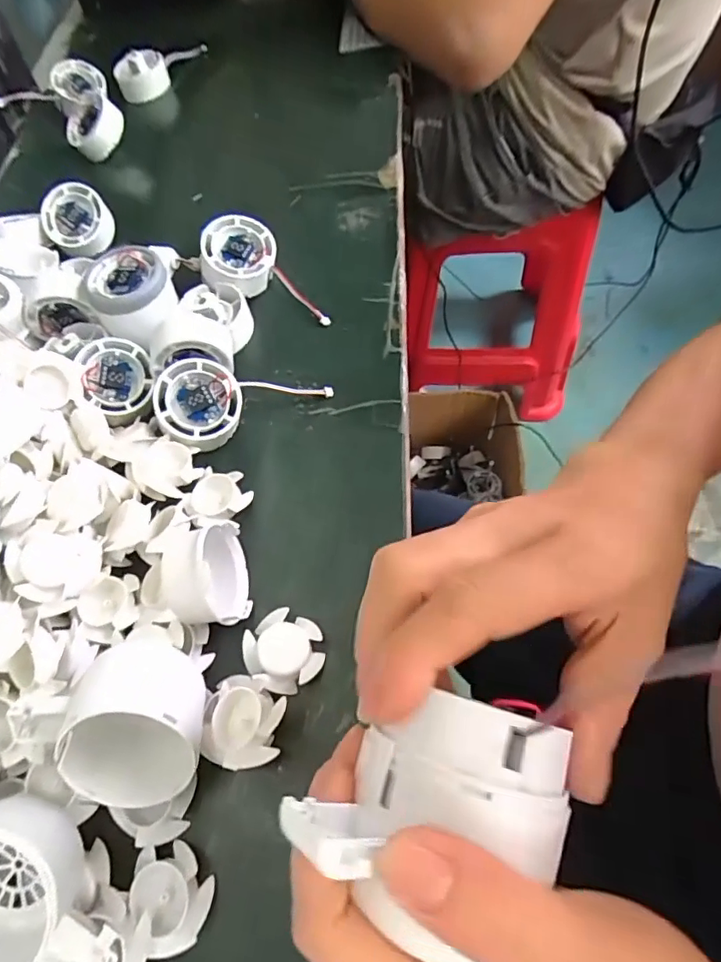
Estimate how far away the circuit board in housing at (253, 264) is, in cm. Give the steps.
Edge pixels: (201, 268), (331, 318)
Actual size ≈ 10.2 cm
Size in the image = sqrt((331 - 201)^2 + (318 - 268)^2) = 139 px
Focal length ≈ 540 px
Distance = focal length * actual size / size in the image = 540 * 10.2 / 139 = 39.6 cm
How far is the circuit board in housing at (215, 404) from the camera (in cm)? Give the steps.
Edge pixels: (170, 364), (329, 399)
Actual size ≈ 10.3 cm
Size in the image = sqrt((329 - 170)^2 + (399 - 364)^2) = 163 px
Distance = focal length * actual size / size in the image = 540 * 10.3 / 163 = 34.1 cm
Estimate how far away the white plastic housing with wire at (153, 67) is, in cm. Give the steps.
Edge pixels: (118, 60), (206, 53)
Actual size ≈ 9.8 cm
Size in the image = sqrt((206 - 118)^2 + (60 - 53)^2) = 88 px
Distance = focal length * actual size / size in the image = 540 * 9.8 / 88 = 60.1 cm
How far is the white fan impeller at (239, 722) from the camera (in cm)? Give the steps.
Edge pixels: (242, 675), (242, 770)
Actual size ≈ 4.5 cm
Size in the image = 770 - 675 = 95 px
Distance = focal length * actual size / size in the image = 540 * 4.5 / 95 = 25.6 cm
